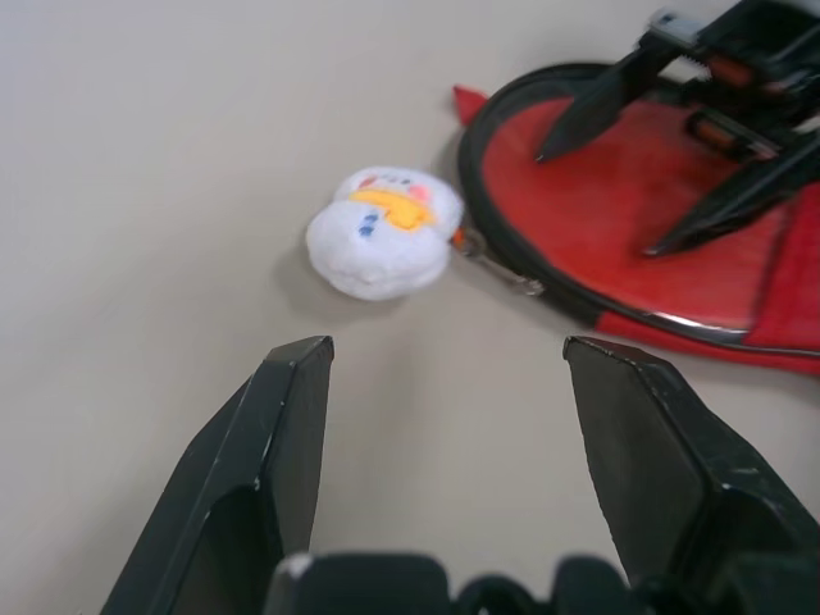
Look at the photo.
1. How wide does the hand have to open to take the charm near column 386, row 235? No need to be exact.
around 54 mm
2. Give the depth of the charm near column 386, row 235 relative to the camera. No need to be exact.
around 186 mm
